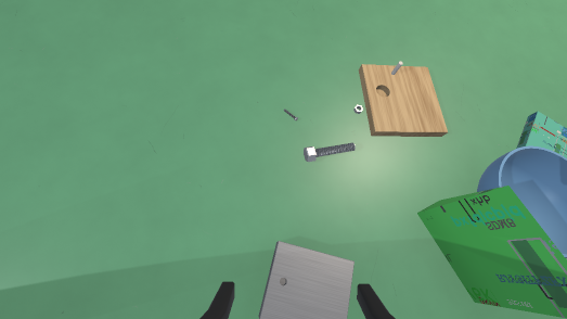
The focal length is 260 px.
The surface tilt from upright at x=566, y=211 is 23°.
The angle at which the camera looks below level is 67°.
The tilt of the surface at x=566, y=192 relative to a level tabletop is 75°.
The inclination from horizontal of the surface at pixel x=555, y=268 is 90°.
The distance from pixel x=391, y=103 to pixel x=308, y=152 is 5 inches.
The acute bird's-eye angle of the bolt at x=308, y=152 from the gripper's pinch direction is 14°.
